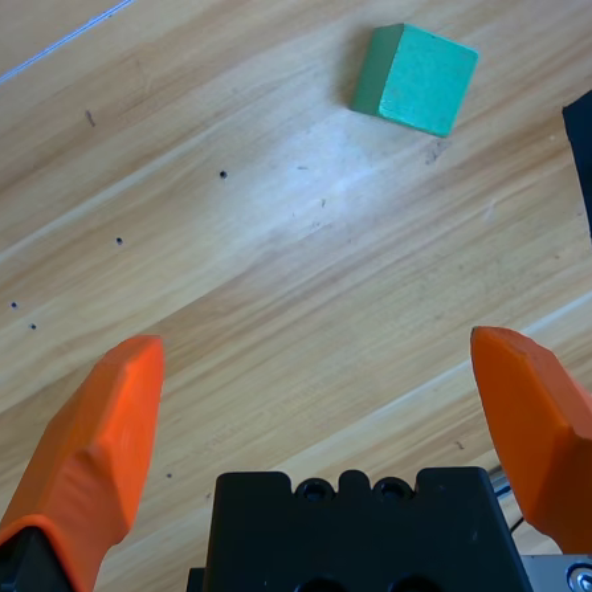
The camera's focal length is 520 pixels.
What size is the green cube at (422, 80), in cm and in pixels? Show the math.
Physical span ~ 5.3 cm
Edges: (364, 62), (464, 93)
Span in the image = sqrt((464 - 364)**2 + (93 - 62)**2) = 105 px
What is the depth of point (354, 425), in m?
0.371
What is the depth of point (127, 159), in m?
0.267
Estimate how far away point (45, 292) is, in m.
0.288
